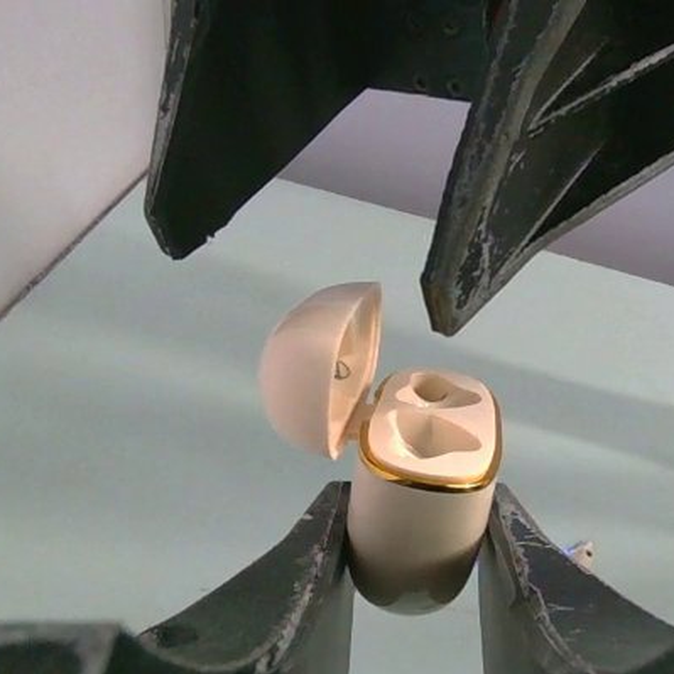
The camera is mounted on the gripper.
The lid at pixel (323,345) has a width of 1.8 centimetres.
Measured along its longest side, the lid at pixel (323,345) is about 2.7 centimetres.
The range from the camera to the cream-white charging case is 11.1 centimetres.
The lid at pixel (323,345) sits 10.5 centimetres from the camera.
